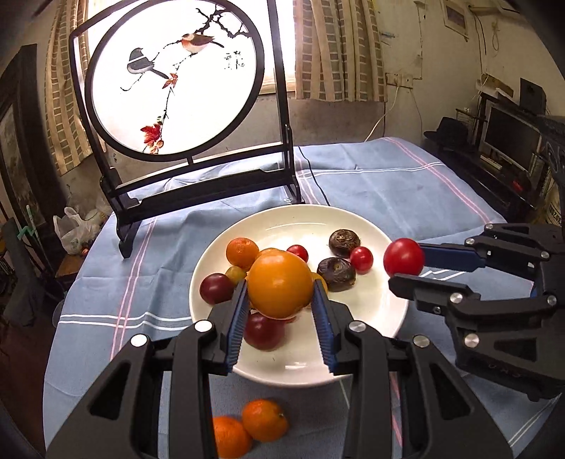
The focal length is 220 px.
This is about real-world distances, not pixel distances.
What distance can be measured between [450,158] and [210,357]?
132.7cm

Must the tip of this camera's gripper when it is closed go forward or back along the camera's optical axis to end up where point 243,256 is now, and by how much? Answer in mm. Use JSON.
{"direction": "forward", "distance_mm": 136}

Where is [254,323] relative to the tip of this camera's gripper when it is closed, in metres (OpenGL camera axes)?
(-0.023, -0.050, -0.056)

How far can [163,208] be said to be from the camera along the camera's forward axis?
1.223 feet

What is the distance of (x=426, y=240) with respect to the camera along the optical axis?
0.962 ft

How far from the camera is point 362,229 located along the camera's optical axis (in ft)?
0.944

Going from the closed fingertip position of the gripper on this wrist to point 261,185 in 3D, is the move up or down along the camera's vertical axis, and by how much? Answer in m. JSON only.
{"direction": "up", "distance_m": 0.119}

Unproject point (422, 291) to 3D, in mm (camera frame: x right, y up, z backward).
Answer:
(81, -34, -100)

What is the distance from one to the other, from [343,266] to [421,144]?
1272mm

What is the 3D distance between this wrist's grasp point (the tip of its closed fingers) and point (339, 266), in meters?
0.133

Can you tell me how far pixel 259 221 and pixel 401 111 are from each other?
1.130 meters

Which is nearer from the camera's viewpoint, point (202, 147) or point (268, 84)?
point (202, 147)

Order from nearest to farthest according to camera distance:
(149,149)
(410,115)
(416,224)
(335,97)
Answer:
(149,149)
(416,224)
(335,97)
(410,115)

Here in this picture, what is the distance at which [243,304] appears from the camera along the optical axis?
9.9 centimetres

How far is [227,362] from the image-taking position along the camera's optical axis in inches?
2.62

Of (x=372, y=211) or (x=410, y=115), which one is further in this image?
(x=410, y=115)

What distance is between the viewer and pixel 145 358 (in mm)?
55

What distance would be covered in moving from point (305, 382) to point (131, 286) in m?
0.287

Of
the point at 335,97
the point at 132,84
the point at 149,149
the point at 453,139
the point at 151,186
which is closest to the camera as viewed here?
the point at 132,84

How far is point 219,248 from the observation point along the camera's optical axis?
29.2 centimetres

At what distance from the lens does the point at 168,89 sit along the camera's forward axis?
0.248m

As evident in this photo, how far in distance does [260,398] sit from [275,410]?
3.4 cm

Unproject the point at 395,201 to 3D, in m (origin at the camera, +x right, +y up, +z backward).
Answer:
(0.224, 0.060, -0.374)

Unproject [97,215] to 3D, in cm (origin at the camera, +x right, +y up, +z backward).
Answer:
(-100.2, 8.9, -88.1)

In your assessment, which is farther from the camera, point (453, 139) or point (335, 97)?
point (453, 139)

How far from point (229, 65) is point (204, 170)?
0.302 metres

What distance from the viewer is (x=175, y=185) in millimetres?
489
